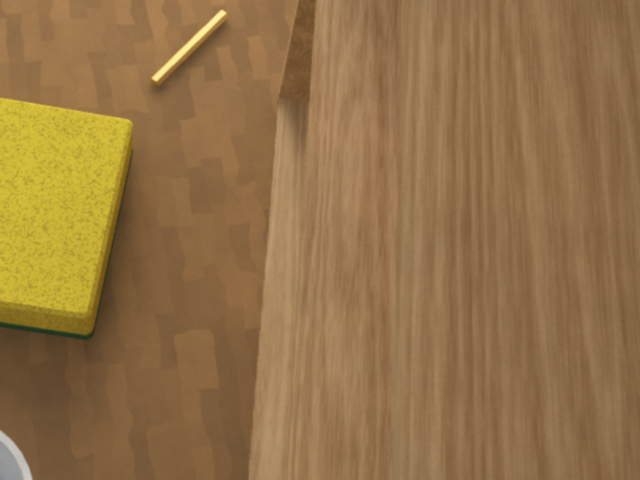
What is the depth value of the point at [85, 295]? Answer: 52.2 centimeters
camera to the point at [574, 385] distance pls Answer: 18.6 centimeters
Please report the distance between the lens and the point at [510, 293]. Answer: 19.2 centimeters
